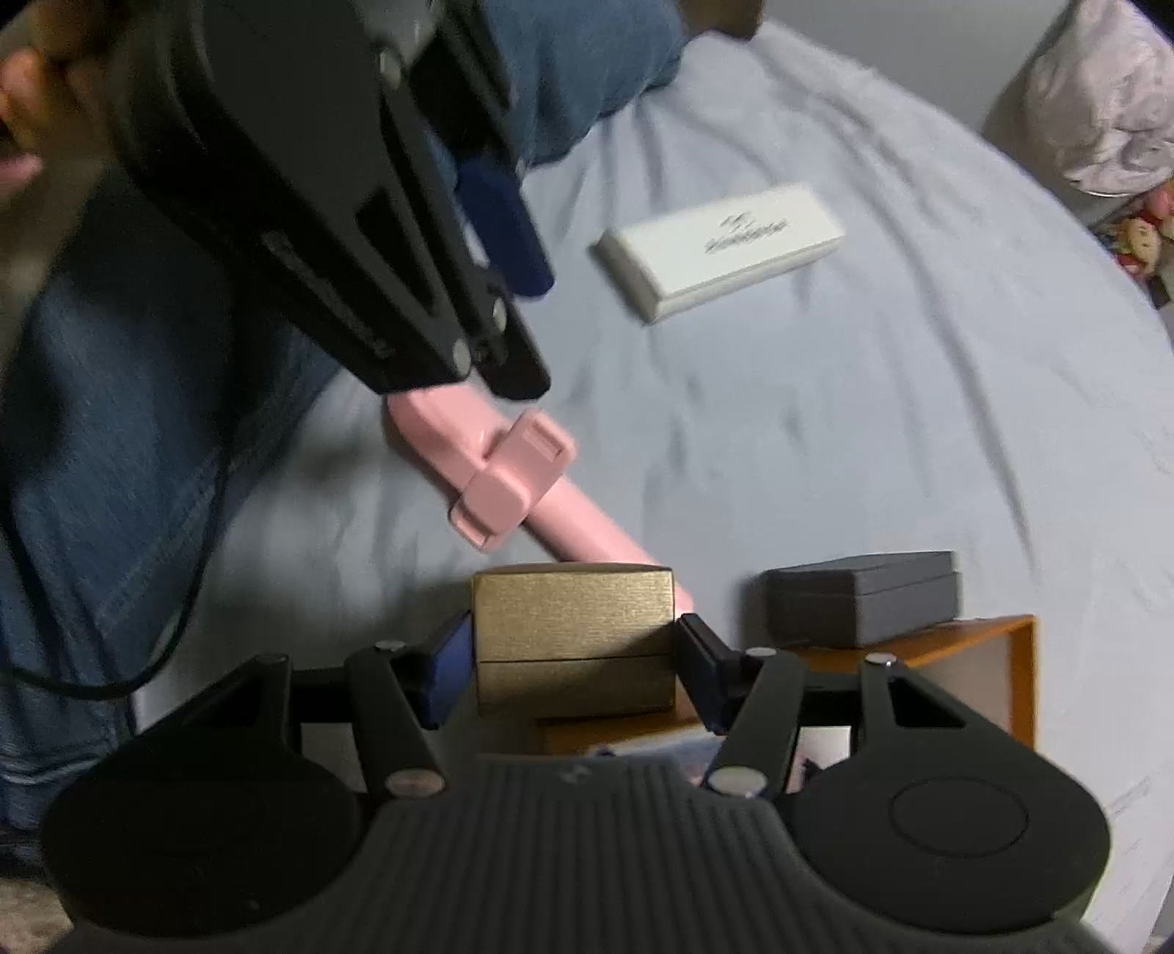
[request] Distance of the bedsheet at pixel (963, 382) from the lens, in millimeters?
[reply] 299 mm.
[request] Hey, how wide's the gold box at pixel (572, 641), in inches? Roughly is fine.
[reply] 2 in.
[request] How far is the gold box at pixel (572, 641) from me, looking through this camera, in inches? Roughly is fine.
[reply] 5 in.
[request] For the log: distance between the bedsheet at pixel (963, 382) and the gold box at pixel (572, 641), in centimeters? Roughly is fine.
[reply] 33 cm.
